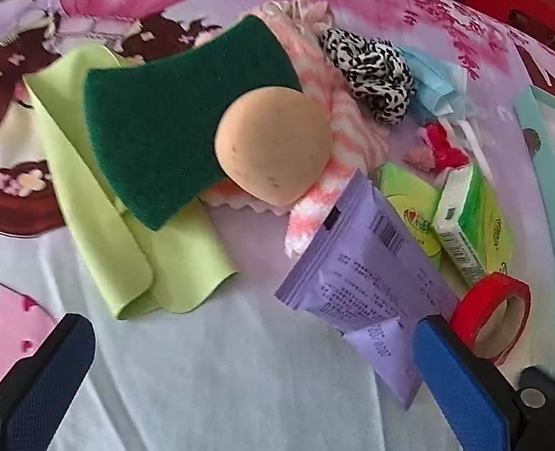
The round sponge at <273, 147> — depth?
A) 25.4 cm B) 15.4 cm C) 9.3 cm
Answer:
B)
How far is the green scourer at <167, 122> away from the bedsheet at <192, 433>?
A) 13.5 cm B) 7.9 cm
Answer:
A)
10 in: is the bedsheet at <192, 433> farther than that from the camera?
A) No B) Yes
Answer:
A)
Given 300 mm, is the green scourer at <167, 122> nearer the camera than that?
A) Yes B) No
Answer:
A)
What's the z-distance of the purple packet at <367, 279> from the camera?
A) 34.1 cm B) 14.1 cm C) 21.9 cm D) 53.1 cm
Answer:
B)
